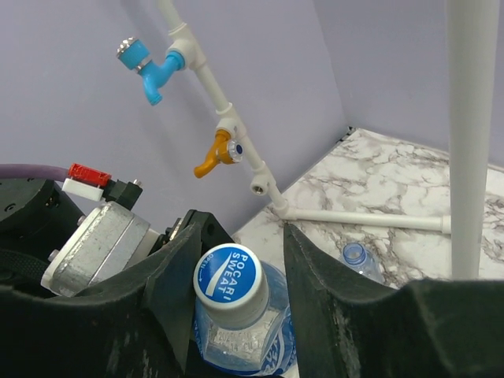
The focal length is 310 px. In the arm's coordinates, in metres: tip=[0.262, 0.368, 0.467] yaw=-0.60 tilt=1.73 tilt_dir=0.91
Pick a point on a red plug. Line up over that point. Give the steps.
Red plug: at (88, 175)
Going straight down, the gripper lands at: (272, 279)
Gap right in the picture ~ -0.066 m
Gap up in the picture ~ 0.022 m
Picture right, in the arm's axes = (cos(yaw), sin(yaw)) = (cos(-0.60), sin(-0.60)) = (0.825, -0.565)
Picture up, in the arm's axes = (-sin(yaw), cos(yaw)) = (0.565, 0.825)
Move = gap right * picture right + gap up * picture up = -0.066 * (0.825, -0.565) + 0.022 * (0.565, 0.825) = (-0.042, 0.055) m
Target = tip + move = (0.262, 0.368) + (-0.042, 0.055) = (0.220, 0.423) m
Distance to move = sqrt((-0.042)**2 + 0.055**2) = 0.069 m
Lined up before the move (within 0.02 m)? 0.069 >= 0.02, so no
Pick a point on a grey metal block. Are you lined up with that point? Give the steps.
Grey metal block: at (94, 244)
Going straight down, the gripper lands at: (272, 279)
Gap right in the picture ~ -0.059 m
Gap up in the picture ~ -0.013 m (measured in the arm's xy plane; from this camera angle, the point appears above the landing spot)
Picture right, in the arm's axes = (cos(yaw), sin(yaw)) = (cos(-0.60), sin(-0.60)) = (0.825, -0.565)
Picture up, in the arm's axes = (-sin(yaw), cos(yaw)) = (0.565, 0.825)
Move = gap right * picture right + gap up * picture up = -0.059 * (0.825, -0.565) + (-0.013) * (0.565, 0.825) = (-0.056, 0.023) m
Target = tip + move = (0.262, 0.368) + (-0.056, 0.023) = (0.206, 0.391) m
Distance to move = sqrt((-0.056)**2 + 0.023**2) = 0.061 m
Lined up (within 0.02 m)? 0.061 >= 0.02, so no
